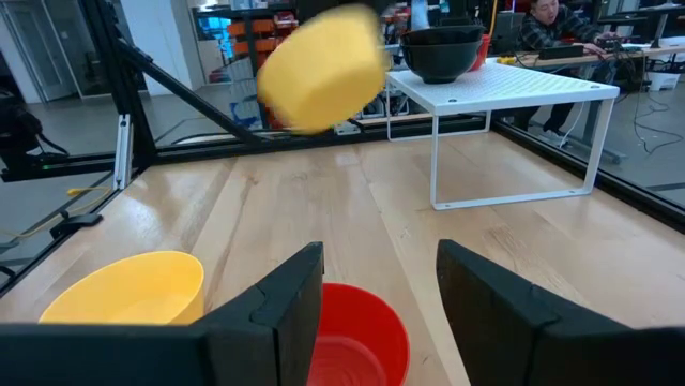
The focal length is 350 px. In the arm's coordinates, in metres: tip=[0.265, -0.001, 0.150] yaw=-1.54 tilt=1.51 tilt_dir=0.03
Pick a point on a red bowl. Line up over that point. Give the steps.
Red bowl: pixel (362, 339)
Where the gripper would land: below the image
Offset right in the image ≈ -0.012 m
Offset up in the image ≈ 0.105 m
Image right, in the arm's axes = (cos(yaw), sin(yaw)) = (cos(-1.54), sin(-1.54)) = (0.031, -1.000)
Image up, in the arm's axes = (-sin(yaw), cos(yaw)) = (1.000, 0.031)
Move = offset right * image right + offset up * image up = -0.012 * (0.031, -1.000) + 0.105 * (1.000, 0.031) = (0.105, 0.015) m
Target = tip + move = (0.265, -0.001) + (0.105, 0.015) = (0.370, 0.014) m
Length of the move = sqrt(0.105^2 + 0.015^2) = 0.106 m
Already lined up (within 0.02 m)? 0.106 >= 0.02, so no
